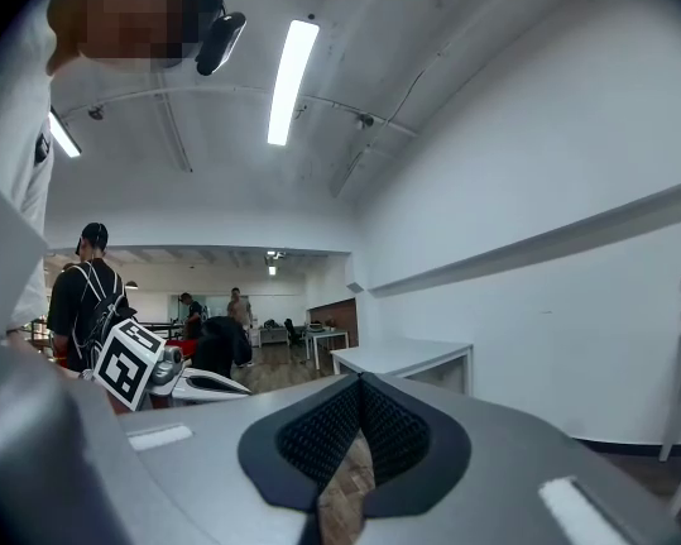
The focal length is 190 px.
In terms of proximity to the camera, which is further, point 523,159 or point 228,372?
point 228,372

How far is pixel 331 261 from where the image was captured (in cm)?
544.1

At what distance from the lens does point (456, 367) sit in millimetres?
1529

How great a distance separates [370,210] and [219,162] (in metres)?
2.532

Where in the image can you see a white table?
[401, 357]

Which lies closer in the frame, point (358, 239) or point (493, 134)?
point (493, 134)

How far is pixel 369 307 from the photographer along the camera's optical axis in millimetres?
3061

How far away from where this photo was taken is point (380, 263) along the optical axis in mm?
2675

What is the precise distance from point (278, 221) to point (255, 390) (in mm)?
2752

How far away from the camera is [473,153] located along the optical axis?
124.4 centimetres

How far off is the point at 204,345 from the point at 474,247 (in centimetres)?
231.0

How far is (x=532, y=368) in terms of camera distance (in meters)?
0.869

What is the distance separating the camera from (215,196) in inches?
105.48

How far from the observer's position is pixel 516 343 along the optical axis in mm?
1026

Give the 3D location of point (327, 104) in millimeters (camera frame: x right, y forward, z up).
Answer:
(-166, 1536, 1644)

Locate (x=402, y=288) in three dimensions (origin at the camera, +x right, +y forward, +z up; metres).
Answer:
(0.820, 2.429, -0.217)

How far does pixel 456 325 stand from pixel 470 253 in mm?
729

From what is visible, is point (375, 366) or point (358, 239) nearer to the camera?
point (375, 366)
